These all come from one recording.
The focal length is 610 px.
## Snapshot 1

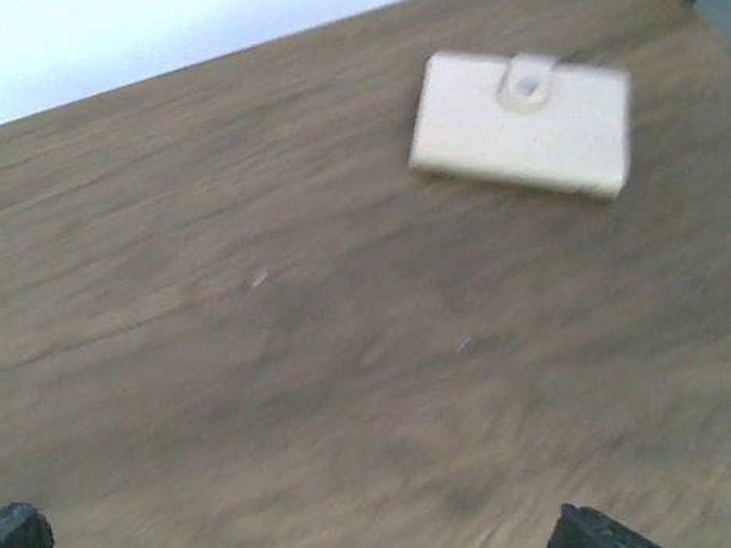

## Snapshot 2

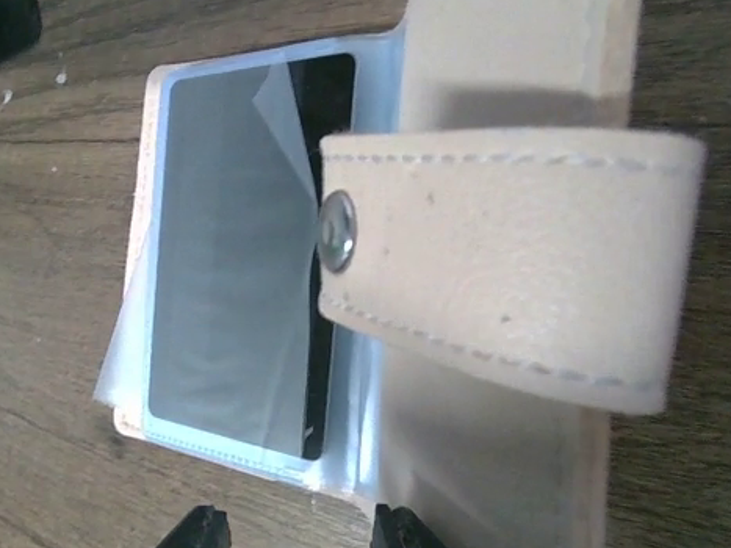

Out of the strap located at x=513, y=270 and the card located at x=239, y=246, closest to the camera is the strap.
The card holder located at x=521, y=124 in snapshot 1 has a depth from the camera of 0.320 m.
